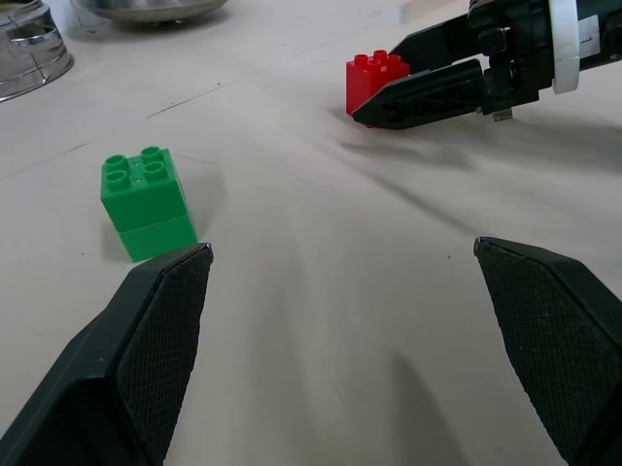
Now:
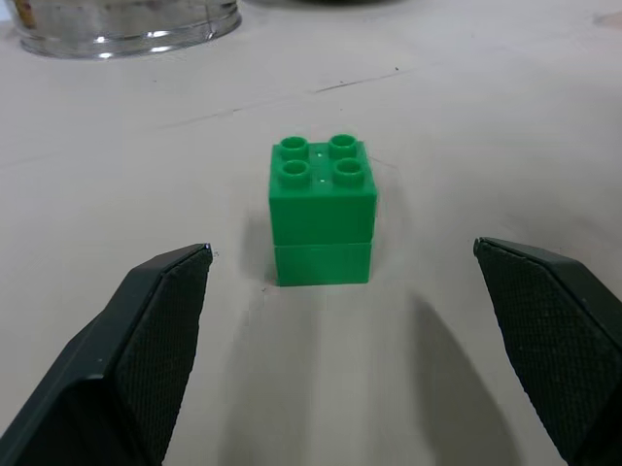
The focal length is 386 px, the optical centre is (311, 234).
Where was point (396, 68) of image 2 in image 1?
[218, 83]
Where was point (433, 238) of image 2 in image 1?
[245, 205]
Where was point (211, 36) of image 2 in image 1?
[45, 81]
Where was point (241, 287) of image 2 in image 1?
[106, 272]
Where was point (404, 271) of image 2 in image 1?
[225, 231]
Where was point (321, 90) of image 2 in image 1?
[154, 114]
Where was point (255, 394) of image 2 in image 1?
hidden
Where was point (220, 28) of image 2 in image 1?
[52, 72]
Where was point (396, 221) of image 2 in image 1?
[218, 201]
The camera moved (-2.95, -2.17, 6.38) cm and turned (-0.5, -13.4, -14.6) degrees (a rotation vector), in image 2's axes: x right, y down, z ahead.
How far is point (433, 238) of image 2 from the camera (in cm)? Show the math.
Same point in image 1: (245, 205)
Lens distortion: small
With the camera's turn undone = (245, 205) rotated by (0.5, 13.4, 14.6) degrees = (345, 198)
Disparity in x = 345 − 433 = -88 px
Pixels from centre = 345 − 311 = 34 px
Depth = (focal length × move right − pixels from centre × move ahead) ÷ disparity = (386 × (-2.95) − 34 × 6.38) ÷ (-88) = (-1138.7 − 216.92) ÷ (-88) = -1355.62 ÷ (-88) = 15.4 cm
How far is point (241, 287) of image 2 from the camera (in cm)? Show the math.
Same point in image 1: (106, 272)
Lens distortion: small
With the camera's turn undone = (106, 272) rotated by (0.5, 13.4, 14.6) degrees = (208, 228)
Disparity in y = 228 − 287 = -59 px
Pixels from centre = 228 − 234 = -6 px
Depth = (focal length × move down − pixels from centre × move ahead) ÷ disparity = (386 × (-2.17) − (-6) × 6.38) ÷ (-59) = (-837.62 − (-38.28)) ÷ (-59) = -799.34 ÷ (-59) = 13.5 cm
